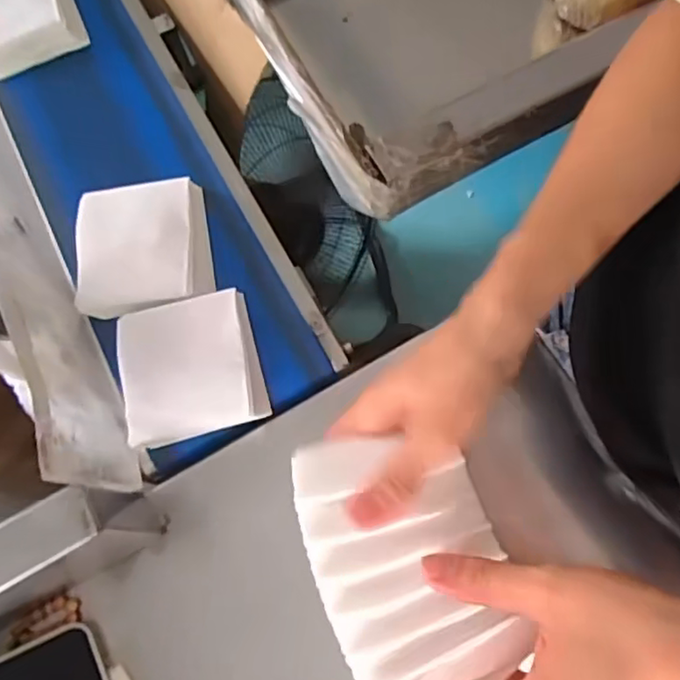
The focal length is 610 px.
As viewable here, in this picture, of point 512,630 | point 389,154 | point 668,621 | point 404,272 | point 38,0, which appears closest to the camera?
point 668,621

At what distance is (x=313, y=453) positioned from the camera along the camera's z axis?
35.5 centimetres

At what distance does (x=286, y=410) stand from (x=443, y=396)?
0.544ft

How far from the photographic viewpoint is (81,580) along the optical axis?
0.418m

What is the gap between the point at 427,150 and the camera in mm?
406

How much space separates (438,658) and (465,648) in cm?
1.4

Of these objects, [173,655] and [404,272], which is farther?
[404,272]

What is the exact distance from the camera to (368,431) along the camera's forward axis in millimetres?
358

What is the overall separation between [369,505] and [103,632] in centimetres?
22.2

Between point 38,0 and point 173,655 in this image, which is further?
point 38,0

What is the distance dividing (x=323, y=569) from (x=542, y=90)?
0.339m

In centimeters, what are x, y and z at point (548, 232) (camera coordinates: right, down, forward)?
(11.3, -5.8, 32.8)

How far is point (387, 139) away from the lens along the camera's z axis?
15.98 inches

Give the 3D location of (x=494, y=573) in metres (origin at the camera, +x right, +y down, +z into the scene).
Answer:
(0.073, 0.110, 0.292)

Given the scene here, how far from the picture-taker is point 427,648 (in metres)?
0.311

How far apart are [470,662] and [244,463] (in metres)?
0.206

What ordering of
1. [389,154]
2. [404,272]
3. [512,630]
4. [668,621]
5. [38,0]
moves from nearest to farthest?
[668,621] → [512,630] → [389,154] → [38,0] → [404,272]

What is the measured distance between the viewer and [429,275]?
4.200 feet

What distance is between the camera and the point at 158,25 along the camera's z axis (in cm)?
59.9

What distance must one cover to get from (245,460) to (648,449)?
26.8 cm

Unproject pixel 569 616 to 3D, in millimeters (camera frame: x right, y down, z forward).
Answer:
(97, 117, 261)

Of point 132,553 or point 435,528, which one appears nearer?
point 435,528

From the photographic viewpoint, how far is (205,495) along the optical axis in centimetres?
44.3
